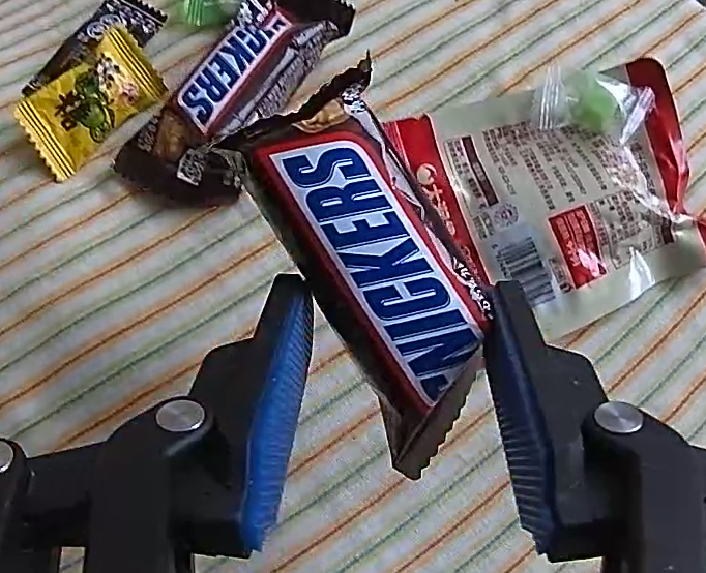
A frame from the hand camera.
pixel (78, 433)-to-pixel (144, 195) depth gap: 24 mm
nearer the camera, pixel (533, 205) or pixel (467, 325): Pixel (467, 325)
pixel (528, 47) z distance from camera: 202 mm
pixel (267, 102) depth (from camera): 178 mm
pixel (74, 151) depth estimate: 179 mm
